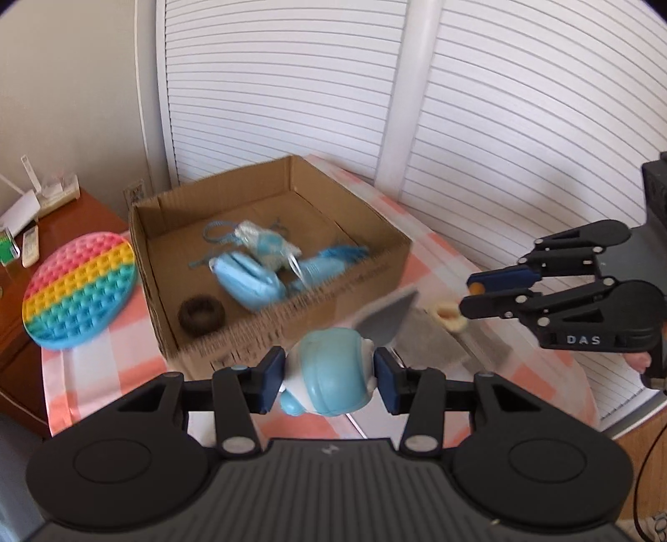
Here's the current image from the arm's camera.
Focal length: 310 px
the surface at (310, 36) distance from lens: 44.3 centimetres.
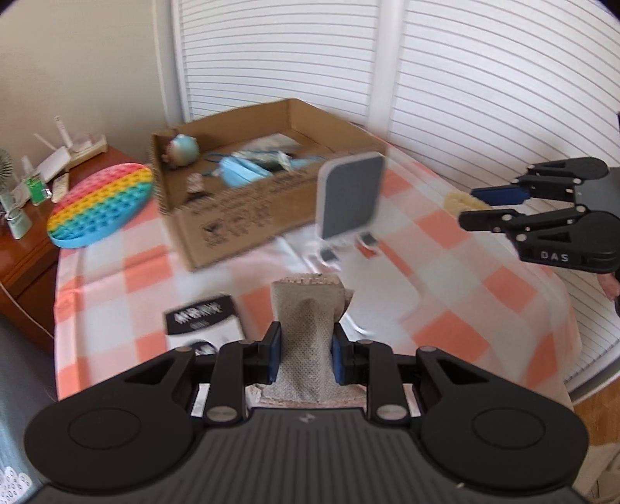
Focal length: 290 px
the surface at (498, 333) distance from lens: 22.8 centimetres.
